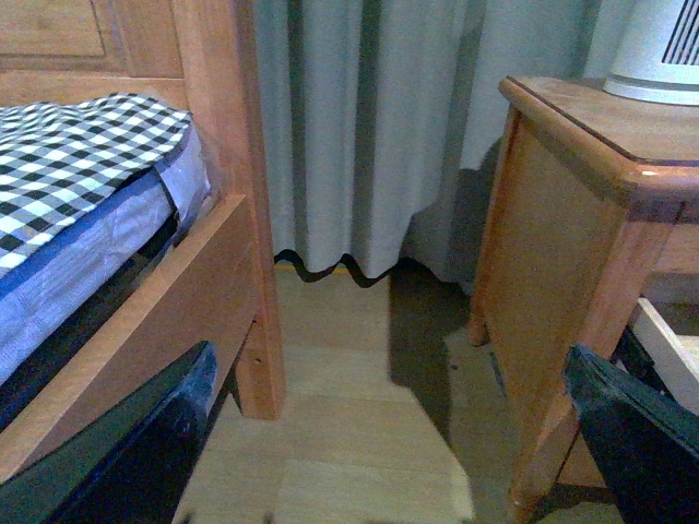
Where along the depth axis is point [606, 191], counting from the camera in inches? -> roughly 13.9 inches
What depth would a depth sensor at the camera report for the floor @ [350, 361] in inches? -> roughly 32.2 inches
